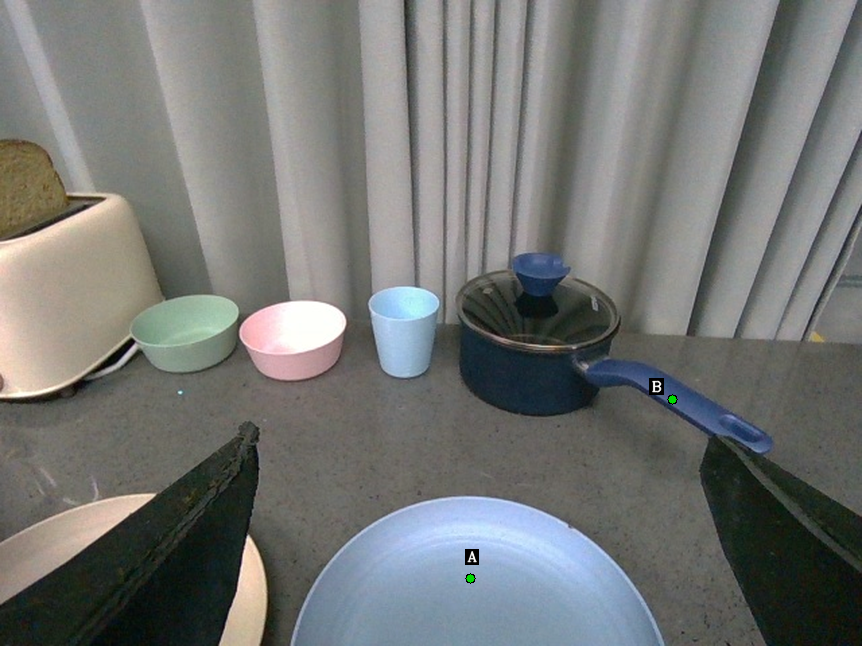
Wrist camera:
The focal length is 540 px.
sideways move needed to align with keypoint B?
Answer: right by 18.0 centimetres
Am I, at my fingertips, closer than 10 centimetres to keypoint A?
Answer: no
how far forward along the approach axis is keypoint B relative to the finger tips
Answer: 26.0 centimetres
